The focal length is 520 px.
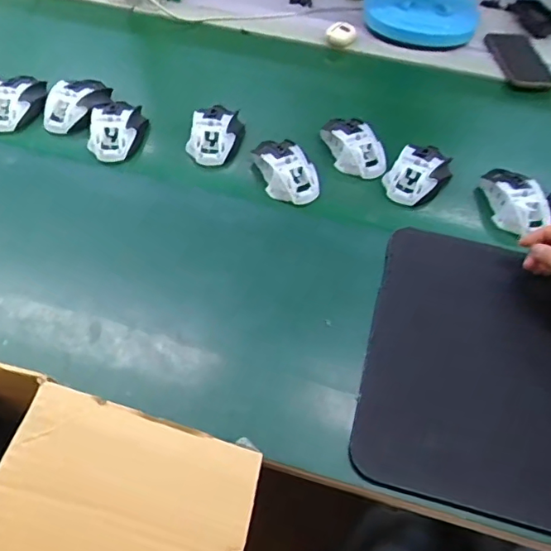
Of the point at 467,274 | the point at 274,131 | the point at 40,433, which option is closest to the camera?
the point at 40,433

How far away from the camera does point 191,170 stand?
2.244ft

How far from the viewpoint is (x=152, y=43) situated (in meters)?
0.946

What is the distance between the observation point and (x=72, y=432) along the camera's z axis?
36.9 centimetres

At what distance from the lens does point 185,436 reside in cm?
39.6

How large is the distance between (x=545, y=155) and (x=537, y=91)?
12.4 cm

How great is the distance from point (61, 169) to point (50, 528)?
0.470 m

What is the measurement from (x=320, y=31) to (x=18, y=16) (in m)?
0.605

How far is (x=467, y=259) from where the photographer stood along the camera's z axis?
0.596 m

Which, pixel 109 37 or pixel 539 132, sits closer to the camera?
pixel 539 132

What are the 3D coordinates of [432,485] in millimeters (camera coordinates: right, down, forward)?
(136, 182, 451)

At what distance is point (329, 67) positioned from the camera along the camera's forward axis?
0.905m

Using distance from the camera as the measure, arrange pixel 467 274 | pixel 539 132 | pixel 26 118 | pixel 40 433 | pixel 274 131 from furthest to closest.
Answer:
pixel 274 131 > pixel 539 132 > pixel 26 118 > pixel 467 274 > pixel 40 433

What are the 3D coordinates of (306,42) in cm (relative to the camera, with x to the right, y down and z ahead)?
(5.4, -40.7, 90.9)

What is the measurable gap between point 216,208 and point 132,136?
16.8 centimetres

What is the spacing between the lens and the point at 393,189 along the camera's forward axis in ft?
2.205

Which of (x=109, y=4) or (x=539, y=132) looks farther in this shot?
(x=109, y=4)

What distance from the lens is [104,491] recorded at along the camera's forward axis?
352mm

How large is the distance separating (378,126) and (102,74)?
587mm

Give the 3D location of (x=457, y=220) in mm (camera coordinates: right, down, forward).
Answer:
(229, -69, 652)

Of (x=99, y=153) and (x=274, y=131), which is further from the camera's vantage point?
(x=274, y=131)

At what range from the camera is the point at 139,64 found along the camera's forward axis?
99.5cm

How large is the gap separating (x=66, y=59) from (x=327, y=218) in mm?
783
